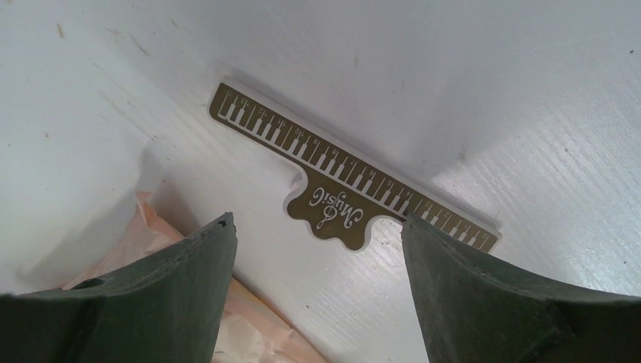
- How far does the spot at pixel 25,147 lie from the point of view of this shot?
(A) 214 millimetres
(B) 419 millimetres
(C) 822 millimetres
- (A) 214 millimetres
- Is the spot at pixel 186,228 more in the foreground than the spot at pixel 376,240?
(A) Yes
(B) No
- (B) No
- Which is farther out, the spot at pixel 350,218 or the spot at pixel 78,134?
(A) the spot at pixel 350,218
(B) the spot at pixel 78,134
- (B) the spot at pixel 78,134
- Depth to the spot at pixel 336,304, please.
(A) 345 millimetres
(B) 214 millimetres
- (B) 214 millimetres
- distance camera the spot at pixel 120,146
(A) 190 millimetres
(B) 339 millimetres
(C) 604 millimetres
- (A) 190 millimetres
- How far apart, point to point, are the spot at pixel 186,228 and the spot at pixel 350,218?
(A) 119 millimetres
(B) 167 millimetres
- (A) 119 millimetres
